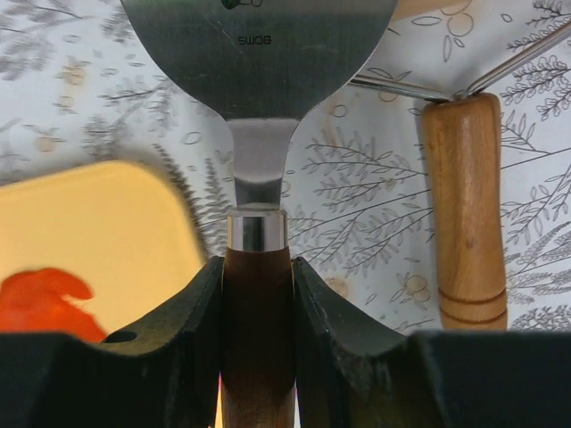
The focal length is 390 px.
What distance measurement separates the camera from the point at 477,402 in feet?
0.10

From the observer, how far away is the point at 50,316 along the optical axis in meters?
0.23

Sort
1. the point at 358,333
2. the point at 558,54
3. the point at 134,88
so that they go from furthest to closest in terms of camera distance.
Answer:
the point at 134,88, the point at 558,54, the point at 358,333

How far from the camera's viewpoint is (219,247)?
0.683 ft

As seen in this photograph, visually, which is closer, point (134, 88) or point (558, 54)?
point (558, 54)

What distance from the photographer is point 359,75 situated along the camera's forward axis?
17.1 centimetres

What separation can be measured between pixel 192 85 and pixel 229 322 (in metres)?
0.07

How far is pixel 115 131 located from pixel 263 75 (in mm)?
112

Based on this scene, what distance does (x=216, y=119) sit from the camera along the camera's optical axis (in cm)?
18.5

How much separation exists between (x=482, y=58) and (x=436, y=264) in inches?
3.58

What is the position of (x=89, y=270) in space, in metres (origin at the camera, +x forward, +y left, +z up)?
(0.220, 0.116, -0.034)

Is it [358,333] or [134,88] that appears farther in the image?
[134,88]

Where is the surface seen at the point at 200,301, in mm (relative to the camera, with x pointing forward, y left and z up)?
(96, 22, -22)

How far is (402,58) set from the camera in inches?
6.63

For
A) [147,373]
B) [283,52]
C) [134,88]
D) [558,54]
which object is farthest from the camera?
[134,88]

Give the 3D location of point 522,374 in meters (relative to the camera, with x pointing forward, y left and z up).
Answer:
(0.033, -0.020, -0.013)

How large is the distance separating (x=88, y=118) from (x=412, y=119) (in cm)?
15.8

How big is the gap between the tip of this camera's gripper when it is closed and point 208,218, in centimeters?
6.5

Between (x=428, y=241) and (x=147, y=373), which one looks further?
(x=428, y=241)

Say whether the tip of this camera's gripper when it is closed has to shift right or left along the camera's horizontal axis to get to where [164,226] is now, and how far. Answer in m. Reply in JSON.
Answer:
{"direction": "left", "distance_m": 0.055}

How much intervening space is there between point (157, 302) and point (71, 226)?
0.07m

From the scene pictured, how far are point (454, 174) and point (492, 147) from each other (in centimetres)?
1.6

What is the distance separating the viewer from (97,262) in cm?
21.8

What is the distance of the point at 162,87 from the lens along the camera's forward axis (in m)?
0.18

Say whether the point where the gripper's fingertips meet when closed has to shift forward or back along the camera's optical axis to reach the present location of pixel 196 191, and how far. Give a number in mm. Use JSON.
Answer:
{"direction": "forward", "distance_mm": 50}

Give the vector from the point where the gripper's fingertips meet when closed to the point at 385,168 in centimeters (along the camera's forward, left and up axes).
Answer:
(3.7, -5.8, 4.1)

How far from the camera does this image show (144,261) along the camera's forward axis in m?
0.21
